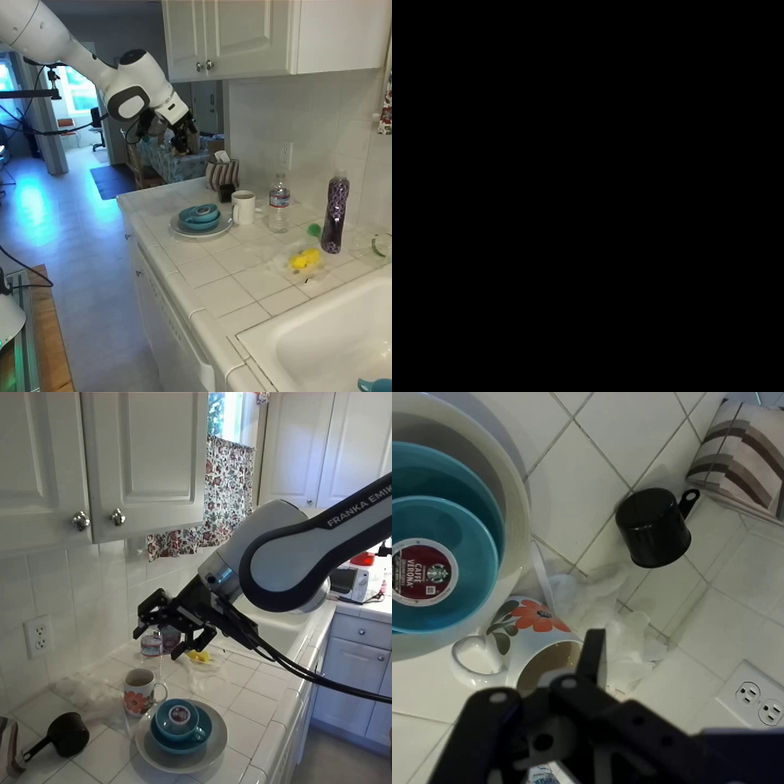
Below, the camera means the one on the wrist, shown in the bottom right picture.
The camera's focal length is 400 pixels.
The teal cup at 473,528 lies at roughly 33.1 centimetres from the camera.
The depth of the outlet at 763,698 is 51.1 centimetres.
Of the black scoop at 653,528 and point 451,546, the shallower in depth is point 451,546.
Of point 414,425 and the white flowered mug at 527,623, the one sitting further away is the white flowered mug at 527,623.
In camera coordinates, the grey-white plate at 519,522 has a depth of 40.8 centimetres.
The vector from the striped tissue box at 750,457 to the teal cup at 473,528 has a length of 31.0 centimetres.
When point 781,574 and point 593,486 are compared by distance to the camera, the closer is point 593,486.
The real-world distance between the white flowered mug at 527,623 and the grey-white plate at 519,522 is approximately 10.0 centimetres.
